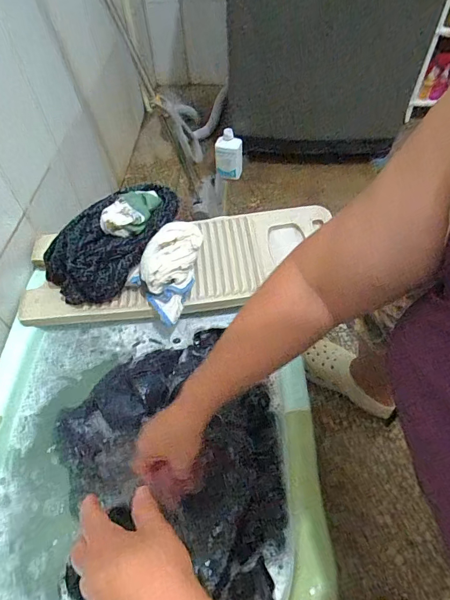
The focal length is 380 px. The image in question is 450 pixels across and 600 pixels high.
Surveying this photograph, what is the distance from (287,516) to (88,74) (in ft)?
4.36

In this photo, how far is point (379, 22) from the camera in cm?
111.1

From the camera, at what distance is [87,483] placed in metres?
0.56

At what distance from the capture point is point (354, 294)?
0.36m

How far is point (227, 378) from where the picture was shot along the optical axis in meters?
0.43

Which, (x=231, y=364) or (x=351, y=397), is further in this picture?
(x=351, y=397)

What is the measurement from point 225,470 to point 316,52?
1.14 m

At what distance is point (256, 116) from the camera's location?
3.925ft

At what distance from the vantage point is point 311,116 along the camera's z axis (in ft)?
4.00

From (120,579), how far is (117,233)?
1.554 ft

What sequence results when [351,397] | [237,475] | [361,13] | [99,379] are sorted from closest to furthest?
[237,475] → [99,379] → [351,397] → [361,13]

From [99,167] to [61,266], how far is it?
992 mm

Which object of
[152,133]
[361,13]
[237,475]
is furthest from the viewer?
[152,133]

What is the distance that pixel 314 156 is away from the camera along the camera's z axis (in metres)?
1.31

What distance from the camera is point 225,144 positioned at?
4.001 feet

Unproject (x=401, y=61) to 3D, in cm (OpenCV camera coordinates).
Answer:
(55.4, -74.8, 120.0)

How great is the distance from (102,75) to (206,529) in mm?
1370

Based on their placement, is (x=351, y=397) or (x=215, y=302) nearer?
(x=215, y=302)

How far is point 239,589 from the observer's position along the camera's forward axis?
0.47 m

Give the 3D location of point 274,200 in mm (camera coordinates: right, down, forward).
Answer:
(161, -321, 1240)

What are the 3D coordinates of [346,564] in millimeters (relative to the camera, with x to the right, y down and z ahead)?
(203, 443, 641)

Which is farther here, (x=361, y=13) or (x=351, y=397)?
(x=361, y=13)

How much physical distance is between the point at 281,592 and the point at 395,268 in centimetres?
41.1
